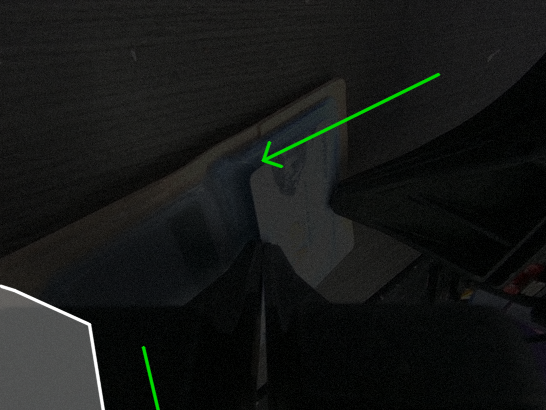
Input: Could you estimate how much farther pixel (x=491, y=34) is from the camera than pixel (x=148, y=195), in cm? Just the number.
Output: 17.4
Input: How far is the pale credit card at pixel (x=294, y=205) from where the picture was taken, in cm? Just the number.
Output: 17.1
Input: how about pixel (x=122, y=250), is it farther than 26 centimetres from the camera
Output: No
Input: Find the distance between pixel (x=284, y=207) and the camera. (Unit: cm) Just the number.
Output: 16.6
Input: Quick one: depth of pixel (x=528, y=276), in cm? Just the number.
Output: 16.7
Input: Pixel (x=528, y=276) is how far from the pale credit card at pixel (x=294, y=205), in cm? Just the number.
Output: 11.1
